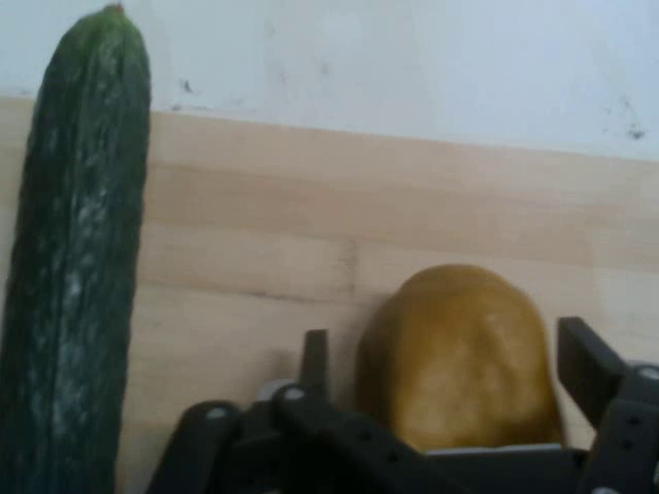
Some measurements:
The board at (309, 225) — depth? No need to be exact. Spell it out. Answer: twenty-five centimetres
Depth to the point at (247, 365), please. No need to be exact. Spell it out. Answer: twenty-three centimetres
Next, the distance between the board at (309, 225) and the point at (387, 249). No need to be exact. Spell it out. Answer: three centimetres
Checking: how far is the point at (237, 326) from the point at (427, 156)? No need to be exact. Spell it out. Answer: ten centimetres
